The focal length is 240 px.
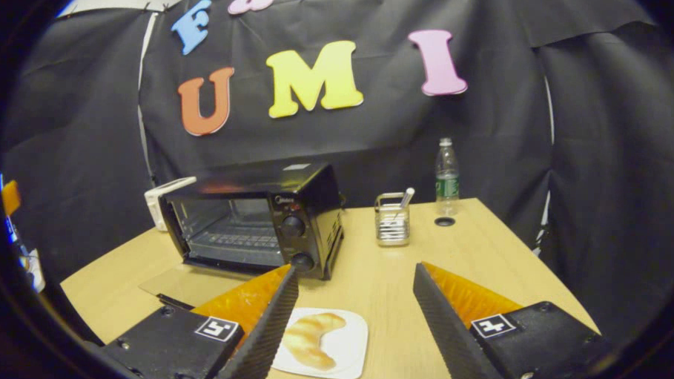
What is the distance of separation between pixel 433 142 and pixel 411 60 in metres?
0.343

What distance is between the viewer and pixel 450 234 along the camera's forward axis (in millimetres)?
471

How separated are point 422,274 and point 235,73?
39.79 inches

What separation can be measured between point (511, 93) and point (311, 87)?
0.746 m

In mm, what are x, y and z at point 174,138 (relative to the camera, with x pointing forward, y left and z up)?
(915, 781, 259)

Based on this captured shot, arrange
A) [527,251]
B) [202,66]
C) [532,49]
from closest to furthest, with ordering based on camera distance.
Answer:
1. [527,251]
2. [532,49]
3. [202,66]

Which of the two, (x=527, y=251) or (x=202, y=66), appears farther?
(x=202, y=66)

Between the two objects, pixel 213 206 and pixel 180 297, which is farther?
pixel 213 206

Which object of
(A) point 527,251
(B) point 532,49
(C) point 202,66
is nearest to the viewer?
(A) point 527,251

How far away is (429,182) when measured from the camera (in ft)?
2.569

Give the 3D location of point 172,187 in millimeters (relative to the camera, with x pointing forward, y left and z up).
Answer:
(701, 590, -1)

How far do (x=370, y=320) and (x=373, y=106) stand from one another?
2.370ft

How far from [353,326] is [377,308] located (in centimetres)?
5.6

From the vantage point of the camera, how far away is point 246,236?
0.498m

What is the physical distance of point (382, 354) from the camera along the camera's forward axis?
0.705ft

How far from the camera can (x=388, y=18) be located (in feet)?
2.193

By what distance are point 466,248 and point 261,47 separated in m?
1.040

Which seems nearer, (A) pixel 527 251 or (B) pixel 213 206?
(A) pixel 527 251

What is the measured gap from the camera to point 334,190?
0.535 meters

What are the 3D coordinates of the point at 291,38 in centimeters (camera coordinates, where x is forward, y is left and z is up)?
(76.4, 19.9, 68.0)

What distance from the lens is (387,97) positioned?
74.5 cm

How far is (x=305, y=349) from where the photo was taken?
216mm

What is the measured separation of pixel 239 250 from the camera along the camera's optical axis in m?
0.454
